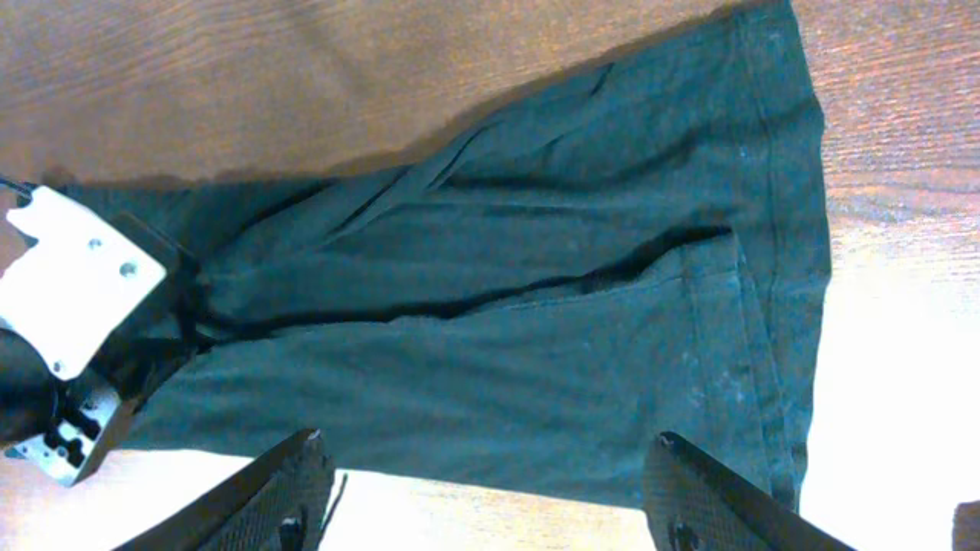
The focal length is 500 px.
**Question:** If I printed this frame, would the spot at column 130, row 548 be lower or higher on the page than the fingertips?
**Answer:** Lower

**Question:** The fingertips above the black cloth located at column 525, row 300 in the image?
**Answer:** No

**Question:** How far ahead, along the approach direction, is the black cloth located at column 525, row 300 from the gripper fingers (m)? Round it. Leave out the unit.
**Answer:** 0.18

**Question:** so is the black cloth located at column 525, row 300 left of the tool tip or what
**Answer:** No

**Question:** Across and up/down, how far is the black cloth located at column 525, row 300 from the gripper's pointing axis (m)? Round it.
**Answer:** 0.02 to the right, 0.06 down

